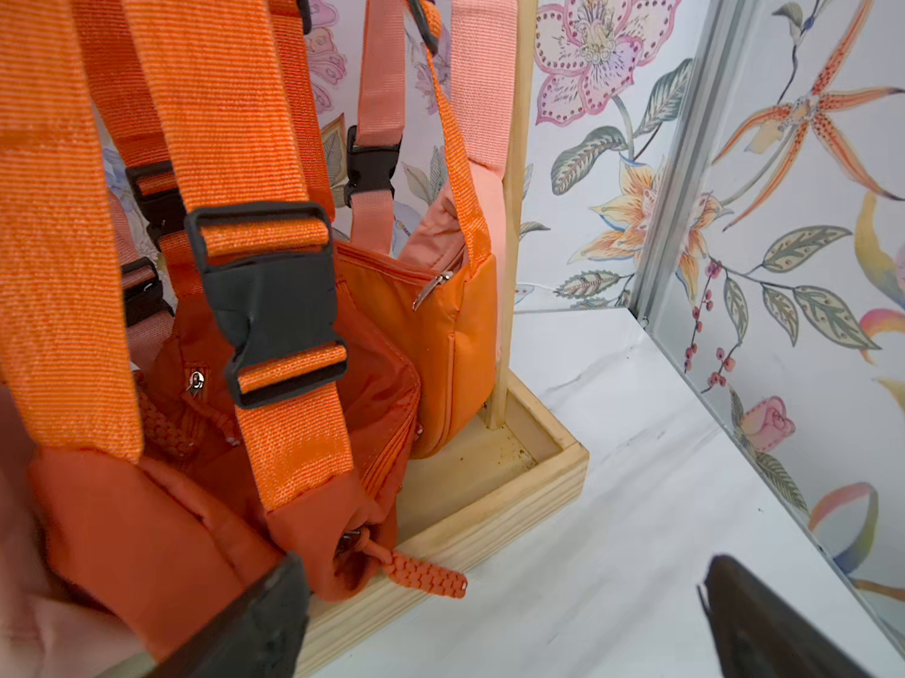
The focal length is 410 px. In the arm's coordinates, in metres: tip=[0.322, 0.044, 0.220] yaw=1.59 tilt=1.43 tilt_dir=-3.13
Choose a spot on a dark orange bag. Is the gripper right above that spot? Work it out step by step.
Dark orange bag: at (377, 403)
Spot straight below the gripper: below the image
Error right in the image ~ -0.090 m
Error up in the image ~ 0.176 m
Image right, in the arm's axes = (cos(yaw), sin(yaw)) = (cos(1.59), sin(1.59)) = (-0.019, 1.000)
Image up, in the arm's axes = (-sin(yaw), cos(yaw)) = (-1.000, -0.019)
Move = error right * image right + error up * image up = -0.090 * (-0.019, 1.000) + 0.176 * (-1.000, -0.019) = (-0.174, -0.093) m
Target = tip + move = (0.322, 0.044) + (-0.174, -0.093) = (0.148, -0.049) m
Length of the move = sqrt((-0.174)**2 + (-0.093)**2) = 0.197 m
Lined up (within 0.02 m)? 0.197 >= 0.02, so no
